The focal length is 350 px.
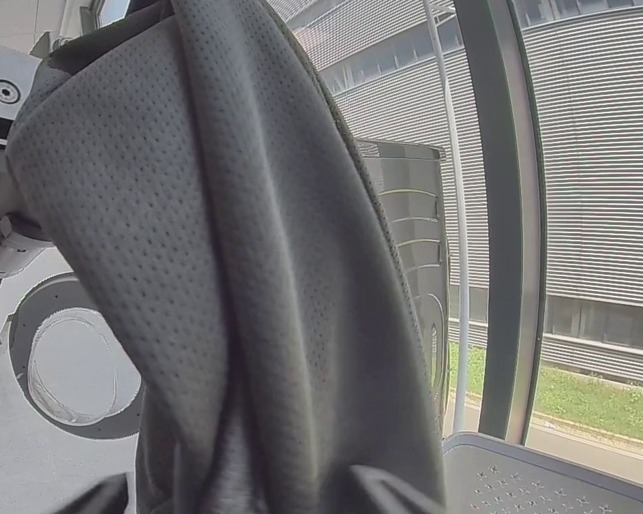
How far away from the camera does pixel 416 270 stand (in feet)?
1.90

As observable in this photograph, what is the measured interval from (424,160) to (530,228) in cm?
21.6

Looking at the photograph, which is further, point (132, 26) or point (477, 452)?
point (477, 452)

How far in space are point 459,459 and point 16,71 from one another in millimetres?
688

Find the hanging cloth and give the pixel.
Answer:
[243, 316]

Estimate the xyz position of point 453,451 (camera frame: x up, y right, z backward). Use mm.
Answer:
(-313, 230, -535)

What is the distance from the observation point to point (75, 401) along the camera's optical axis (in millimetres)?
723

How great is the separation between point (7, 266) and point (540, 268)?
75.2 cm

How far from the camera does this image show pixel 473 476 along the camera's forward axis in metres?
0.52

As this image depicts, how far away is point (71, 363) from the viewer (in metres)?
0.73

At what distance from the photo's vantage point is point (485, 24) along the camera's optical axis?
1.668 feet

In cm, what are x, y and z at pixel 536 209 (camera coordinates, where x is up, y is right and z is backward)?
(8.7, 38.2, -59.8)

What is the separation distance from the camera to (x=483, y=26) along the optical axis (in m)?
0.51

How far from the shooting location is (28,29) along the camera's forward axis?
2368 millimetres

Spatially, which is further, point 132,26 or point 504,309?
point 504,309

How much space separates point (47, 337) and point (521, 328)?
3.429 feet

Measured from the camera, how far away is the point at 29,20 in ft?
7.36

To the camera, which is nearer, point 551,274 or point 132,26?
point 132,26
